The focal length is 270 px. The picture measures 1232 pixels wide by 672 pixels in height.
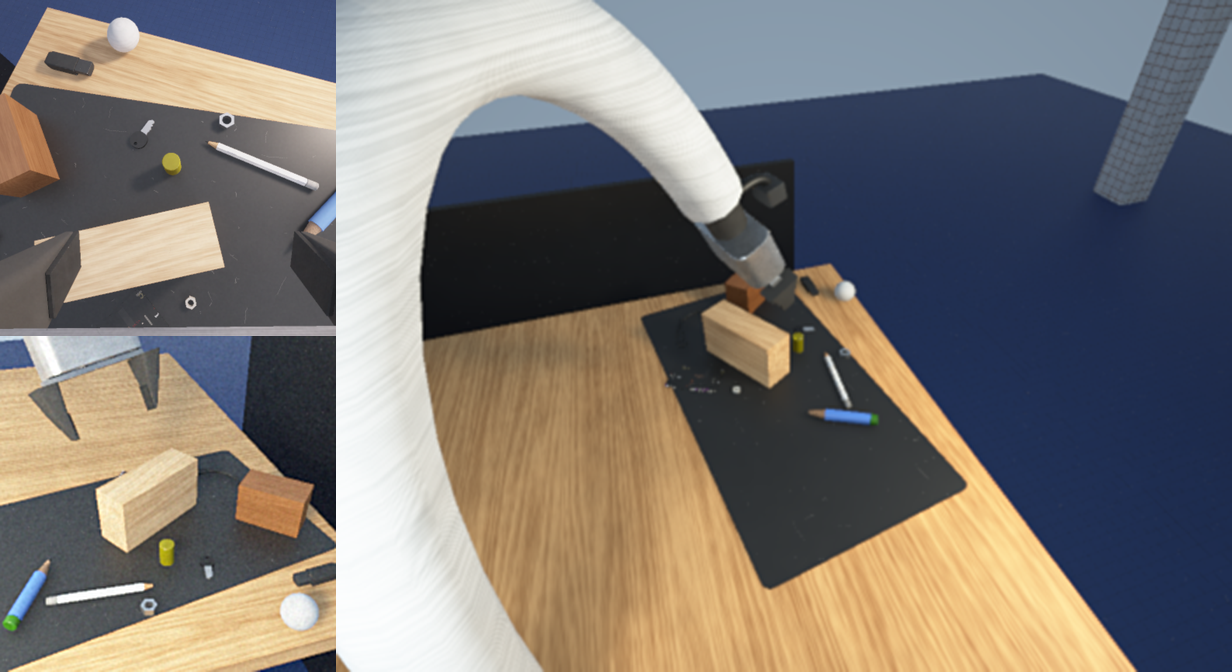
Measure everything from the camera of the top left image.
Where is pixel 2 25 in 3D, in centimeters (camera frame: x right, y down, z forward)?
(-86.3, -74.6, 138.2)

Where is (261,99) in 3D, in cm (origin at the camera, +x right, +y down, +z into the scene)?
(11.0, -8.1, 31.1)

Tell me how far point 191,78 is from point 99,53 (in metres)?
0.124

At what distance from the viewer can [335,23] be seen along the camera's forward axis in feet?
4.028

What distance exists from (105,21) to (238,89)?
1274mm

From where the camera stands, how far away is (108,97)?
1.073 feet

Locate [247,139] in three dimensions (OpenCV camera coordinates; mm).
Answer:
(91, -33, 302)

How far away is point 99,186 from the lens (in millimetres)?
306

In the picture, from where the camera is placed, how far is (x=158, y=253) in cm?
21.1

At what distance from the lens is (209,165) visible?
0.985 ft

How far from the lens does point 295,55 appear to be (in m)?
1.212

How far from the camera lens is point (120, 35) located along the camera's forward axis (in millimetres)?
305

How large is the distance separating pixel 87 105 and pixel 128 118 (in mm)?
55

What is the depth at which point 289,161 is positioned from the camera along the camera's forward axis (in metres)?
0.294

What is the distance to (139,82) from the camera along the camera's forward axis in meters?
0.329
